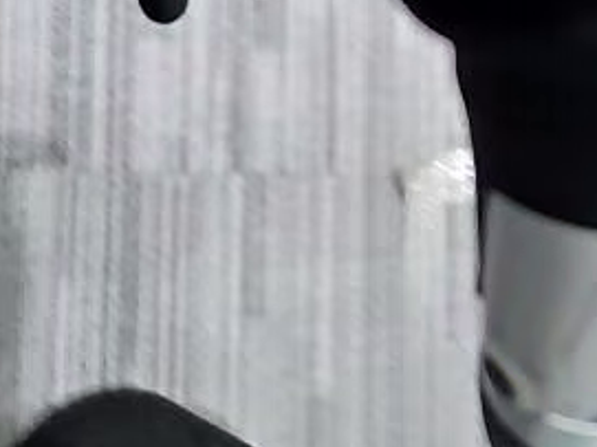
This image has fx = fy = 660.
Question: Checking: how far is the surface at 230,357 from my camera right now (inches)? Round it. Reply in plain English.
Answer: Relative to the camera, the surface at 230,357 sits at a depth of 22 in.

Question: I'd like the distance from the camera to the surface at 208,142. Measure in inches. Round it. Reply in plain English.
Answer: The estimated depth of the surface at 208,142 from the camera is 21 in.

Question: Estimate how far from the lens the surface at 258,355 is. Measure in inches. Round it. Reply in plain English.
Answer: The surface at 258,355 is at a depth of 23 in.

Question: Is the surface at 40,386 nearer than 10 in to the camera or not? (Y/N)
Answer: N

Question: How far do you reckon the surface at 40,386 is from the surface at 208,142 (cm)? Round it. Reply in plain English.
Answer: Straight-line distance, the surface at 40,386 to the surface at 208,142: 22 cm.

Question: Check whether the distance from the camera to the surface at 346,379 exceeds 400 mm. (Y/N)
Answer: Y

